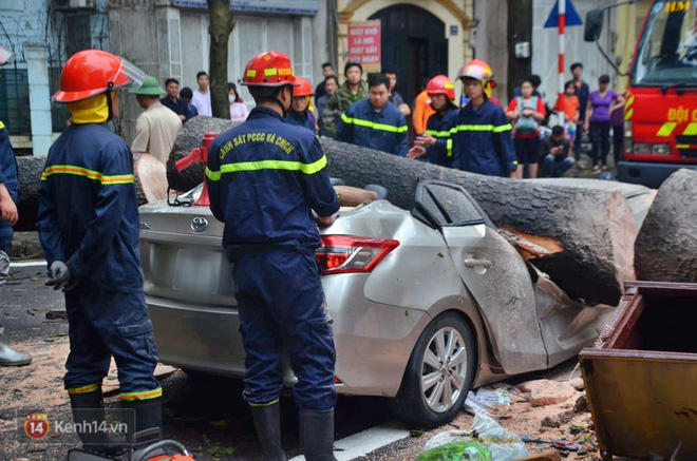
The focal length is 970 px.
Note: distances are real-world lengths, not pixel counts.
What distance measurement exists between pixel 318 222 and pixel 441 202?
1129 millimetres

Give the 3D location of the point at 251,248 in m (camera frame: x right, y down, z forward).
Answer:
(-0.42, 0.08, 4.24)

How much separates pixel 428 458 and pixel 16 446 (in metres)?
2.01

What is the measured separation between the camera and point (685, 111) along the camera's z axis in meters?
9.84

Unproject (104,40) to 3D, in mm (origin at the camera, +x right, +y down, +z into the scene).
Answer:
(-4364, -3393, 17328)

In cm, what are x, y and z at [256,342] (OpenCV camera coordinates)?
(-41, 50, 429)

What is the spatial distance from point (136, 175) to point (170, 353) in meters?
4.04

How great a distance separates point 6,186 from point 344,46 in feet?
48.0

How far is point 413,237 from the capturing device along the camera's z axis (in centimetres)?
495

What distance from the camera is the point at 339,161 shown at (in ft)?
24.5

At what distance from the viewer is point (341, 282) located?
4.53 metres

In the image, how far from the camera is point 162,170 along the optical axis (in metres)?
8.95

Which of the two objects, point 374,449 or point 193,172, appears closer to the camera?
point 374,449

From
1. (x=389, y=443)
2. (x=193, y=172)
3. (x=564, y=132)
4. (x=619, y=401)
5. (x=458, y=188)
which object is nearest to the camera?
(x=619, y=401)

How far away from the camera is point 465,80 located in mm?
8719

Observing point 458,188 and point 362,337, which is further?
point 458,188

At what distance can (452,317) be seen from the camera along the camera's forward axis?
514 centimetres

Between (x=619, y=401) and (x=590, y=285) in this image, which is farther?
(x=590, y=285)

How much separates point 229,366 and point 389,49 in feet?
56.6

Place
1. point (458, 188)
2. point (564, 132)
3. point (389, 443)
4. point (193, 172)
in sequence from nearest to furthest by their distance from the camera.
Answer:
point (389, 443), point (458, 188), point (193, 172), point (564, 132)

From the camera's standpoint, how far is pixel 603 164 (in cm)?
1828

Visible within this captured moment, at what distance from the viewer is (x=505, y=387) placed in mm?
5812

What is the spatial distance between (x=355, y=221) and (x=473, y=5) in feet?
61.1
